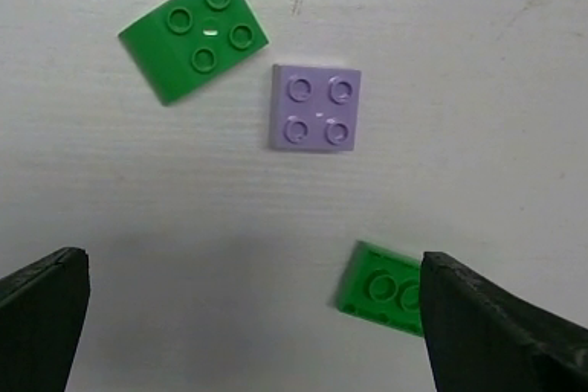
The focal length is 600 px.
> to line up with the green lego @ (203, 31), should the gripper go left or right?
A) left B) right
A) left
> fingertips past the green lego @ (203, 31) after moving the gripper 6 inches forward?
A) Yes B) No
A) Yes
